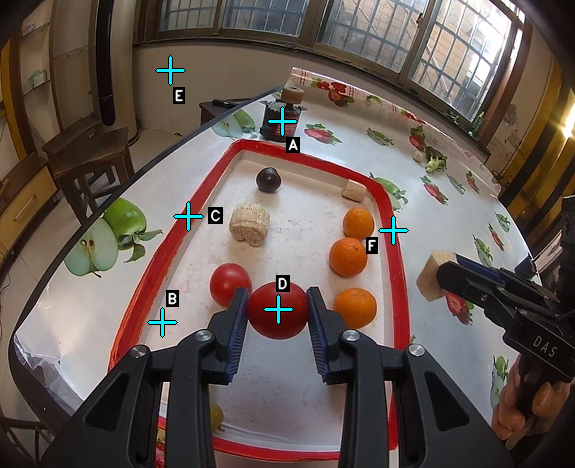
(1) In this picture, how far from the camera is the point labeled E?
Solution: 1183 mm
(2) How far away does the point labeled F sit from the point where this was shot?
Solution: 223 mm
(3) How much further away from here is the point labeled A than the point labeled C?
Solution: 128 mm
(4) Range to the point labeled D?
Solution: 102 mm
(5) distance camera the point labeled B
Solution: 142 mm
